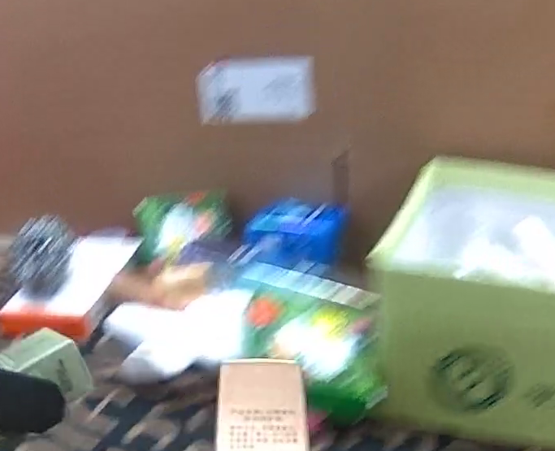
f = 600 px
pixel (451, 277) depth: 10 inches
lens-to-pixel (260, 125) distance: 17 inches
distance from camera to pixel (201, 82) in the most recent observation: 17 inches
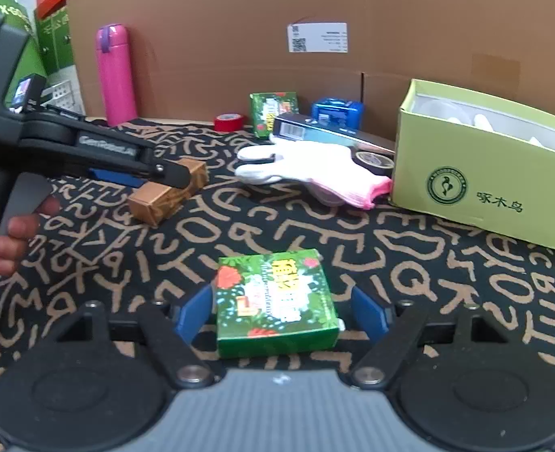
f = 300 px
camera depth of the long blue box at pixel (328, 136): 12 inches
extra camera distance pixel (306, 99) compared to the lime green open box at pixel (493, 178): 8 inches
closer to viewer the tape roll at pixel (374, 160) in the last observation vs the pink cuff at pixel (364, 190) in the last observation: the pink cuff
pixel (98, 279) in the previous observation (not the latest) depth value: 16 inches
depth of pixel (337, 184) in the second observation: 9 inches
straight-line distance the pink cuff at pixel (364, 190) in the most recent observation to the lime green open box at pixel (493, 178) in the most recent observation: 4 inches
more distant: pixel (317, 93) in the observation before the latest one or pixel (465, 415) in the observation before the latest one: pixel (317, 93) in the observation before the latest one
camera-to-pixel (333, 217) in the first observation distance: 16 inches
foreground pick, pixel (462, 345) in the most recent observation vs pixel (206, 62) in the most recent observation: pixel (462, 345) in the most recent observation
